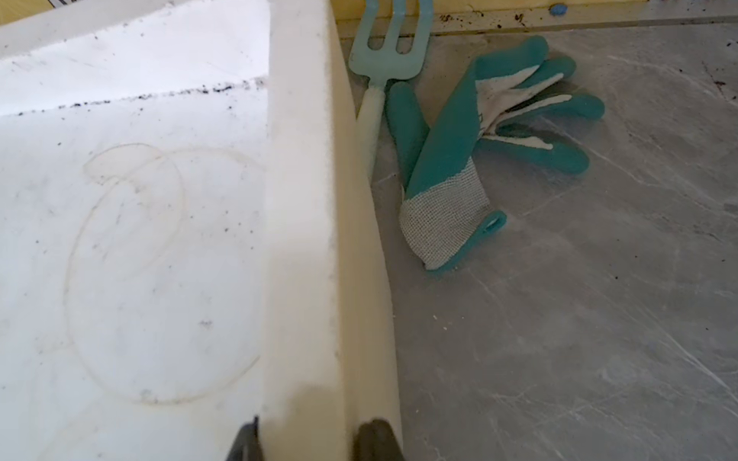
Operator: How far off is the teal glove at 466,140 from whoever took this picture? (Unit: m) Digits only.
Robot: 0.365
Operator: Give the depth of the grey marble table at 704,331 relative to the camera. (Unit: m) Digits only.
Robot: 0.360
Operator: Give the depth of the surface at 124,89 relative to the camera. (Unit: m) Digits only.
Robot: 0.158
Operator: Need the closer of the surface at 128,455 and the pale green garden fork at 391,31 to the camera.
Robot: surface at 128,455
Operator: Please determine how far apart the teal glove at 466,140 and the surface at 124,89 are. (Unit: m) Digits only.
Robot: 0.255
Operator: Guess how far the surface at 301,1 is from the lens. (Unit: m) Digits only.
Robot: 0.130
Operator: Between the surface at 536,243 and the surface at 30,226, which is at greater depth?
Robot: surface at 536,243
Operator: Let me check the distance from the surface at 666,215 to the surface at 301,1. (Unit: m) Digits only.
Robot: 0.337
